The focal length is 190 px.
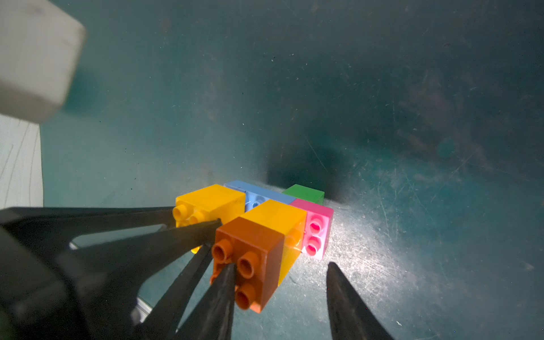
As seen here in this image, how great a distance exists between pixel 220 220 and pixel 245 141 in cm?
10.5

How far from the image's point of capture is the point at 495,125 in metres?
0.130

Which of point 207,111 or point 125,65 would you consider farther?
point 125,65

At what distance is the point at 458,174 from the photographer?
14.1 cm

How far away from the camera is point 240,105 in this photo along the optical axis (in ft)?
0.672

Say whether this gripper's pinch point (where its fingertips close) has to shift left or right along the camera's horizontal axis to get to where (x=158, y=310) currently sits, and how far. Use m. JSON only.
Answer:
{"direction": "left", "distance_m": 0.048}

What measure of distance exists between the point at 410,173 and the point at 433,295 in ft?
0.314

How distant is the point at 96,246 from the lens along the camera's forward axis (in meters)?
0.070

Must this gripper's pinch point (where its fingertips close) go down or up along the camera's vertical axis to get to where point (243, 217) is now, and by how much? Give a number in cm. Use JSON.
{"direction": "up", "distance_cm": 2.5}

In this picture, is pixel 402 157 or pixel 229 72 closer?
pixel 402 157

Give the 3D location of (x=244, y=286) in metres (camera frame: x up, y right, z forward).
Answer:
(-0.051, -0.014, 0.087)

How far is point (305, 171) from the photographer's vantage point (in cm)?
18.5

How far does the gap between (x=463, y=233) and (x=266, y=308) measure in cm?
20.3

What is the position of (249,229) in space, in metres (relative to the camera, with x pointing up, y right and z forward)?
(-0.029, -0.013, 0.096)

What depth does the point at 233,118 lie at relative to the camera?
210 millimetres

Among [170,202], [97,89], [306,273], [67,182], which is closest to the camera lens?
[306,273]

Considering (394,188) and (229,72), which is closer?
(394,188)

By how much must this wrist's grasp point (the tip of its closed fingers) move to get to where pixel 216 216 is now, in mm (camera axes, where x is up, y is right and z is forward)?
(23, -37, 23)

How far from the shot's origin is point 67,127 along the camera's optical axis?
350 mm

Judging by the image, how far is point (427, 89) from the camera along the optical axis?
14.2 centimetres

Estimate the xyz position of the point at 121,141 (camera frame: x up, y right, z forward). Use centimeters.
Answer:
(3.7, -23.8, 29.3)

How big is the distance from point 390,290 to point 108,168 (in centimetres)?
41.8

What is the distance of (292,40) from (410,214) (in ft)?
0.572

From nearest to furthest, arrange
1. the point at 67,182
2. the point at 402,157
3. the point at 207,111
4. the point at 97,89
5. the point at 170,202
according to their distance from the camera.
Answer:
the point at 402,157 < the point at 207,111 < the point at 170,202 < the point at 97,89 < the point at 67,182

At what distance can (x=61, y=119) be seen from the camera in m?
0.356

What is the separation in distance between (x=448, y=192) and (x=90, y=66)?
0.483 m

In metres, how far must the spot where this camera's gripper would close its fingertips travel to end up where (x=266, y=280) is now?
0.010
